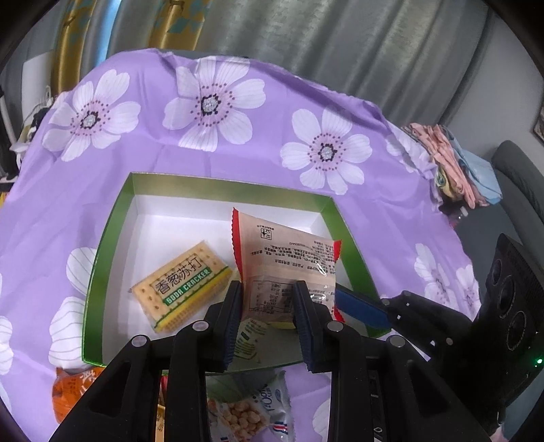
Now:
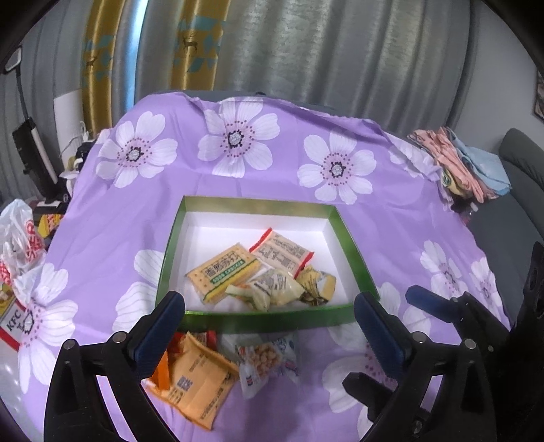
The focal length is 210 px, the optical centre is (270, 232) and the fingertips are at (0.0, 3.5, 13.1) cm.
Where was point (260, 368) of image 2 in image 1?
[240, 434]
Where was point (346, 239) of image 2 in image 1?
[345, 242]
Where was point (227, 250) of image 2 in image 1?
[188, 252]
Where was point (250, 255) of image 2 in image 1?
[219, 260]
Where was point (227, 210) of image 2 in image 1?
[190, 194]
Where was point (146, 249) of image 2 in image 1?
[82, 246]
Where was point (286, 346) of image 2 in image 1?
[272, 399]
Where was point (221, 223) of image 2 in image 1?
[181, 211]
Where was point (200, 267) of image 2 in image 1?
[150, 277]
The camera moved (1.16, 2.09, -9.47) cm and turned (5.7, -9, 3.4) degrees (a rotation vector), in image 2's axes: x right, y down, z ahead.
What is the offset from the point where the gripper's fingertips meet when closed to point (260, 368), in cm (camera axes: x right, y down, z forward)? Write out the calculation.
Same point in image 1: (240, 434)
Lens distortion: too large to triangulate
Depth by eye ≈ 18.1 cm
Right of the camera ≈ -1.0 cm
Down from the camera ≈ 13.8 cm
Offset = (right, down, depth) − fingertips = (-1.0, 13.8, 18.1) − (0.0, 3.5, 13.1) = (-1.0, 10.3, 5.0) cm
Between the fingers? no
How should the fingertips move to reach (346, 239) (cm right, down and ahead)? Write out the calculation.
Same point in image 1: (345, 242)
Lens distortion: small
Without the rotation = (345, 242) rotated by (-5.7, 9, -3.4) degrees = (387, 259)
Disparity in x = 387 − 346 = 41 px
Pixels from centre = 387 − 270 = 117 px
Depth = (focal length × move right − pixels from centre × move ahead) / disparity = (210 × 1.16 − 117 × (-9.47)) / 41 = (243.6 − (-1107.99)) / 41 = 1351.59 / 41 = 33.0 cm
Right of the camera ≈ 12.5 cm
Down from the camera ≈ 1.2 cm
Offset = (right, down, depth) − fingertips = (12.5, 1.2, 33.0) − (0.0, 3.5, 13.1) = (12.5, -2.3, 19.9) cm
Between the fingers? no
